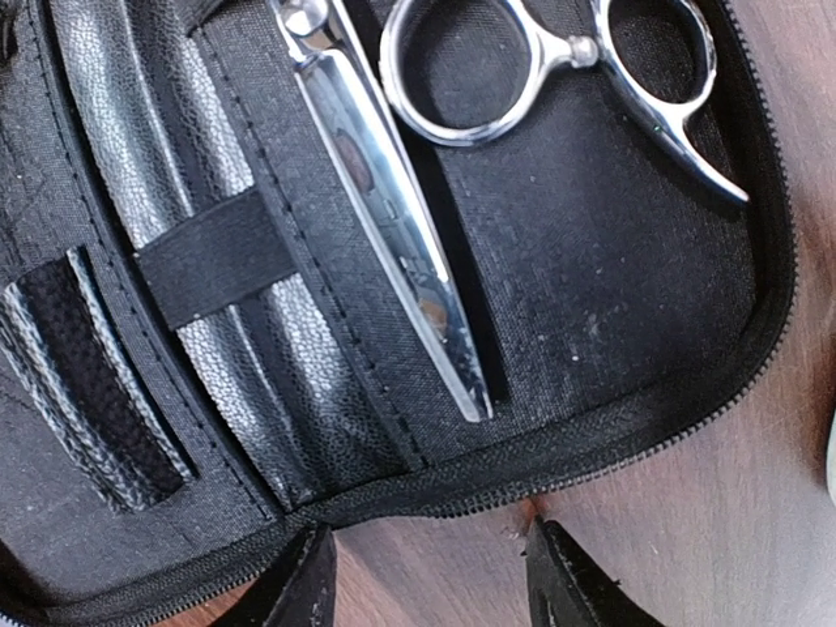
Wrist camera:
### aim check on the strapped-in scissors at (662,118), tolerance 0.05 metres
No

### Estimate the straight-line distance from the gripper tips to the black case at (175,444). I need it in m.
0.061 metres

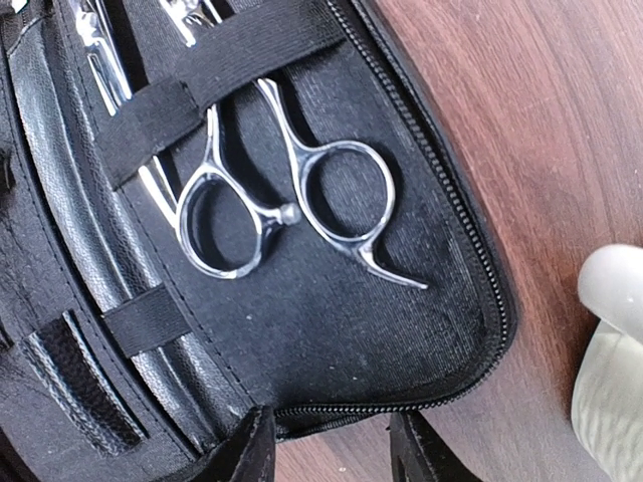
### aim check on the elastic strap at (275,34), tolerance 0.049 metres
No

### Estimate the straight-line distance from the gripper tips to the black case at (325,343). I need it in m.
0.025 metres

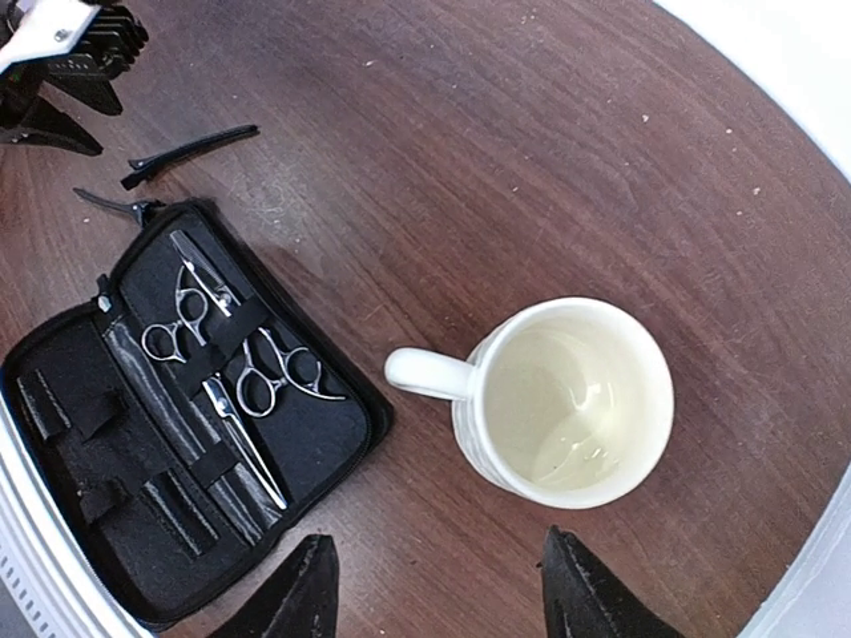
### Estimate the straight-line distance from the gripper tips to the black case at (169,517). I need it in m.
0.214 metres

